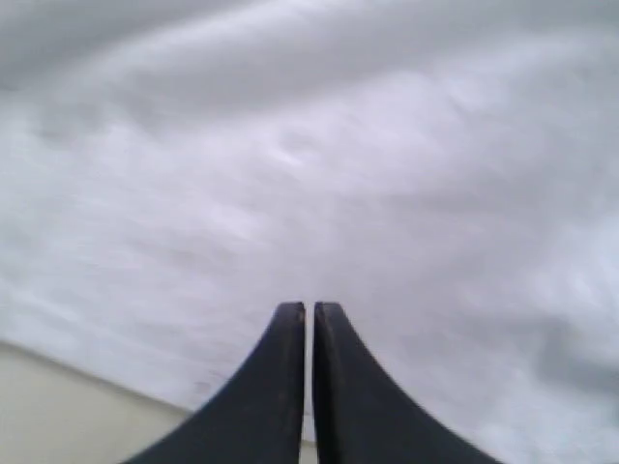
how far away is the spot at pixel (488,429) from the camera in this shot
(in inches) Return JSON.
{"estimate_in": 9.3}

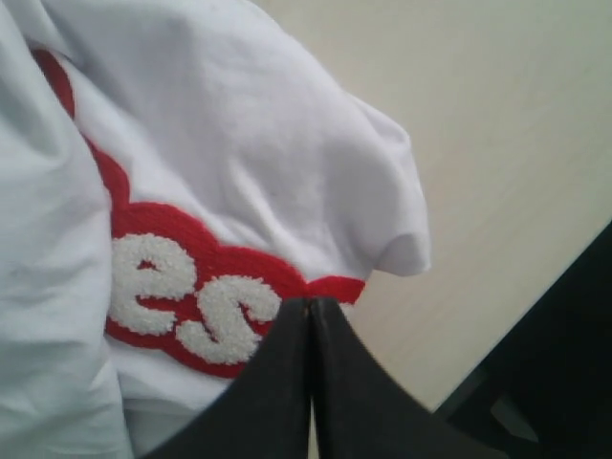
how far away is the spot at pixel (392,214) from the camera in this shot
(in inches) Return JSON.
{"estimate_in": 5.7}

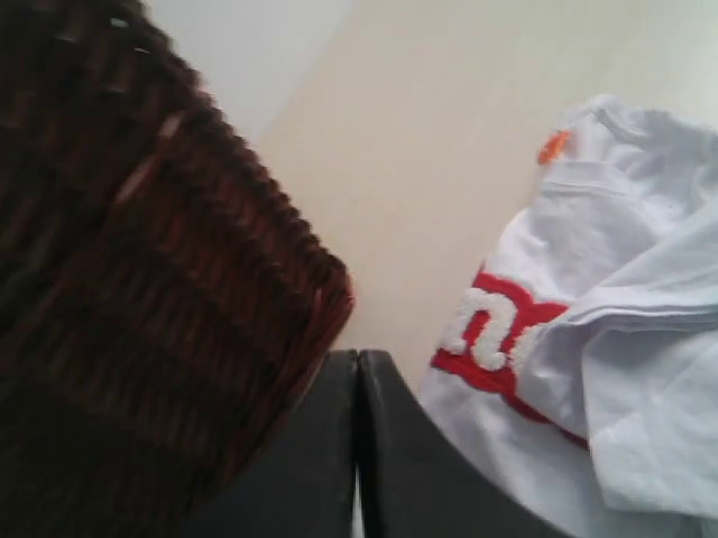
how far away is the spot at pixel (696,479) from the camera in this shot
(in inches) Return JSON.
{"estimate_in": 9.9}

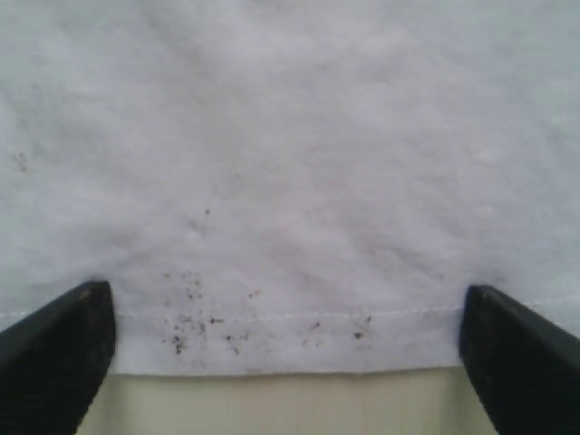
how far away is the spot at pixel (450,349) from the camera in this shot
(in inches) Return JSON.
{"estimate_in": 4.8}

